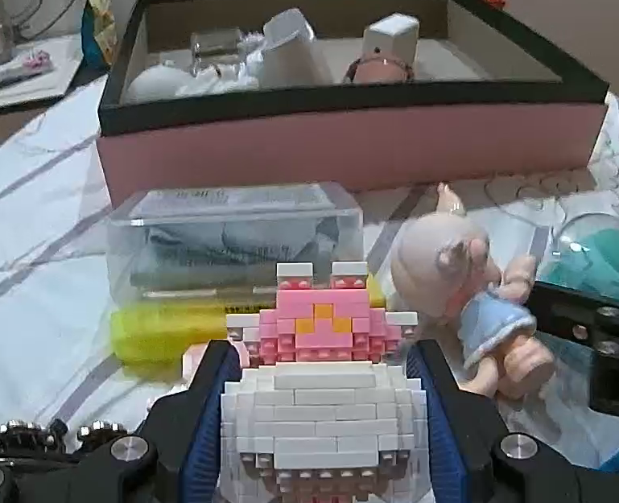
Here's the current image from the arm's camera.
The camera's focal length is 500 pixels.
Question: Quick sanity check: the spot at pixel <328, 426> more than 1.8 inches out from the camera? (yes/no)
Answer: Yes

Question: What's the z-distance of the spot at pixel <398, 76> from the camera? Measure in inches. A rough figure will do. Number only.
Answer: 10

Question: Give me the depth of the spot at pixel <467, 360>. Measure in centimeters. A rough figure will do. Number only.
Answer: 16

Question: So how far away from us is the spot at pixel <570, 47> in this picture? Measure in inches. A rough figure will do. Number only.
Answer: 61

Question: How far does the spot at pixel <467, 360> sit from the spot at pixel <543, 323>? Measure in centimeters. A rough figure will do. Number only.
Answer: 3

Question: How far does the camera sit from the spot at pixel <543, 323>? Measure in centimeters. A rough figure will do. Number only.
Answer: 16

